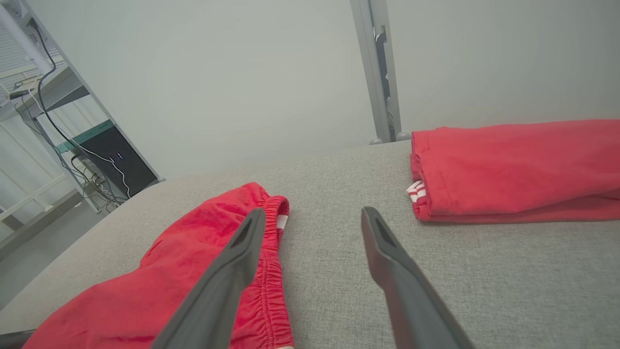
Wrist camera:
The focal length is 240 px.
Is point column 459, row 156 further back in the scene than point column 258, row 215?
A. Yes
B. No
A
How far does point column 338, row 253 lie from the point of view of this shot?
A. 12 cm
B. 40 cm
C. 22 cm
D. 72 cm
C
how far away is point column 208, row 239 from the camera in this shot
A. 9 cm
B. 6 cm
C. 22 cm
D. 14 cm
C
